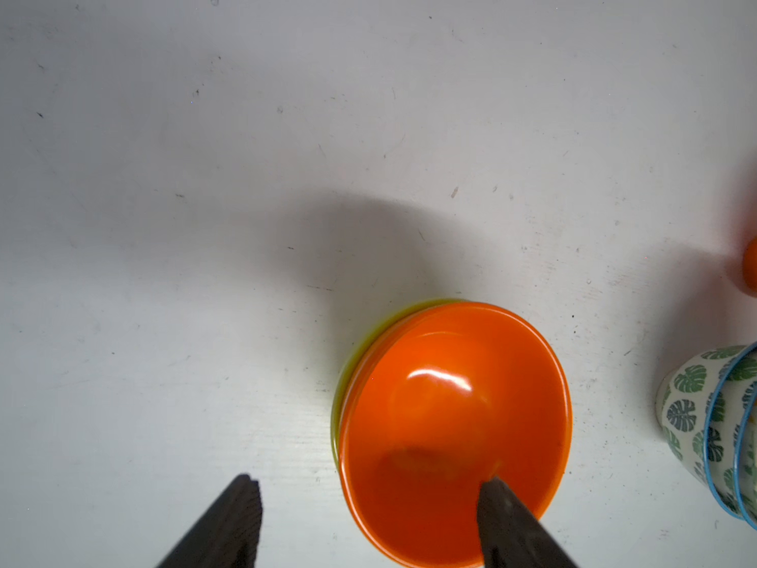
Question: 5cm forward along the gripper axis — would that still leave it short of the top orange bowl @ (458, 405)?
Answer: yes

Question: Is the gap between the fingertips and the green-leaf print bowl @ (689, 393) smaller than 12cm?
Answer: no

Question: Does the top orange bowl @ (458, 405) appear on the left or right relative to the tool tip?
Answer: right

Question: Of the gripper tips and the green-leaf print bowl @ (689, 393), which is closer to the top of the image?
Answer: the green-leaf print bowl @ (689, 393)

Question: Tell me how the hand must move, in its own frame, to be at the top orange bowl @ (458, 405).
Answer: 4.8cm right, 5.1cm down and 8.6cm forward

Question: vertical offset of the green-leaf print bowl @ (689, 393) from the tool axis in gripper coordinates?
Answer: 7.5cm down

